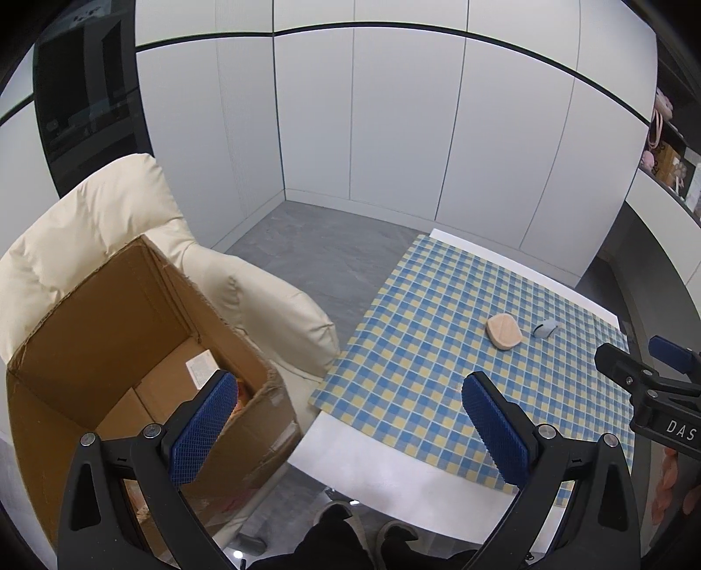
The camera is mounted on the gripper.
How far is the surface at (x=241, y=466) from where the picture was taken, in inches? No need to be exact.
approx. 7 in
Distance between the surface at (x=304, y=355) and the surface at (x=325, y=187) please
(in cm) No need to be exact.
approx. 125 cm
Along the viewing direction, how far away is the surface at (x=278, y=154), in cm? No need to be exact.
approx. 133 cm
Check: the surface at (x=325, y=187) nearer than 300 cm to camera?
yes
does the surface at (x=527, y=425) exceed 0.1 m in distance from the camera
no
